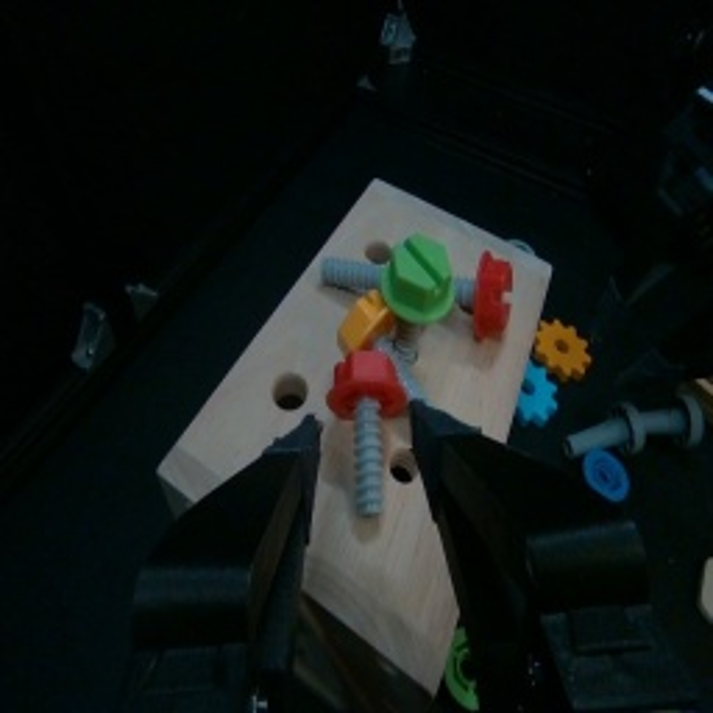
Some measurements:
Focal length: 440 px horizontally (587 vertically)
### Find a red bolt. Give the pixel, then the depth in cm. Answer in JSON.
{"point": [371, 421], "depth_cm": 17}

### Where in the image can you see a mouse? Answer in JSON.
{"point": null}

